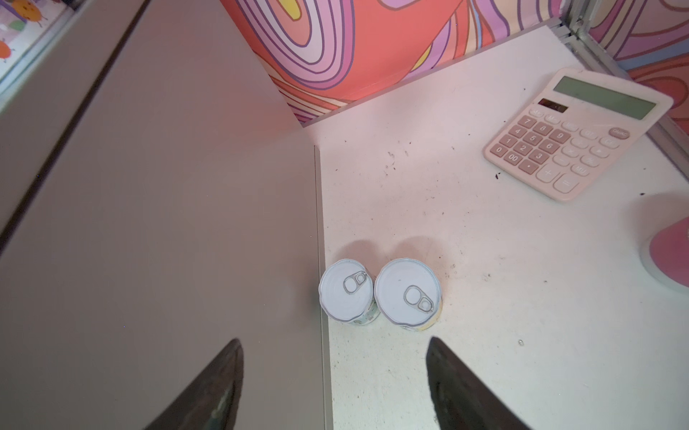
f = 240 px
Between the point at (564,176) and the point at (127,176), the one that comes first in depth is the point at (127,176).
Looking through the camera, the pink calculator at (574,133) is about 31.2 centimeters away.
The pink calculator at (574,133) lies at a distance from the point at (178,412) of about 45.7 centimeters.
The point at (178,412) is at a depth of 6.2 centimeters.
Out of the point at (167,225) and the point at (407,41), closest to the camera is the point at (167,225).
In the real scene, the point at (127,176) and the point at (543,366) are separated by 40.3 centimeters, point to point.
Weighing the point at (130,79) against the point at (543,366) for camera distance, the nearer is the point at (130,79).
